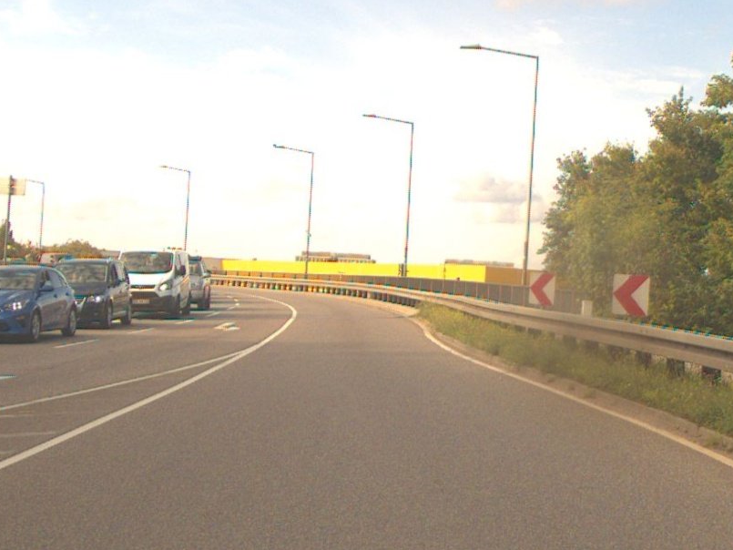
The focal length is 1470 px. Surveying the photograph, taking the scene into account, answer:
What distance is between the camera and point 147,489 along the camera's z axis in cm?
999

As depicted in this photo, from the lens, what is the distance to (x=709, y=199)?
42826 mm

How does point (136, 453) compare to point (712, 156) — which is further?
point (712, 156)

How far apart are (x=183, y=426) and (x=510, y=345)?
10432 mm

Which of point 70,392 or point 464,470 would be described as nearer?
point 464,470

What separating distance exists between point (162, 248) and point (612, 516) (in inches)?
1408

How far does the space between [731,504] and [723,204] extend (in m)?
34.4

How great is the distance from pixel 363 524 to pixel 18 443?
479 centimetres

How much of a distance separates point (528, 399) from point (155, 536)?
369 inches

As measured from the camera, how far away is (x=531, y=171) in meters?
49.7

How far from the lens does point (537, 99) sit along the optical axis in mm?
49696

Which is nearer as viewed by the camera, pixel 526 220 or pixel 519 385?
pixel 519 385

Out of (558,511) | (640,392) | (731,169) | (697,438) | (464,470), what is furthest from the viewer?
(731,169)

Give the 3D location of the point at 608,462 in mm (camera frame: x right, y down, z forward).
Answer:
(1917, 1415, 11594)

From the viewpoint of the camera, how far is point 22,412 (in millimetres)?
15113

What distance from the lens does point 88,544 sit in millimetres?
7973

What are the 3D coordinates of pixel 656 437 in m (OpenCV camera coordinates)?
(2.66, 1.42, 13.42)

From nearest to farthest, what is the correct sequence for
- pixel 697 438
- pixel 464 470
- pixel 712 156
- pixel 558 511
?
1. pixel 558 511
2. pixel 464 470
3. pixel 697 438
4. pixel 712 156

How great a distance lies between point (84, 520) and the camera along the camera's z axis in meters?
8.84

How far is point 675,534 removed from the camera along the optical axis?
8495 millimetres

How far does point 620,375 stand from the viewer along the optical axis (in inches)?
676

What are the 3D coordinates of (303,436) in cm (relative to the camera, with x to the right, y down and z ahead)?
(-56, 136, 1301)

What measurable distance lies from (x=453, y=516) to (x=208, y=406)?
7.16 m
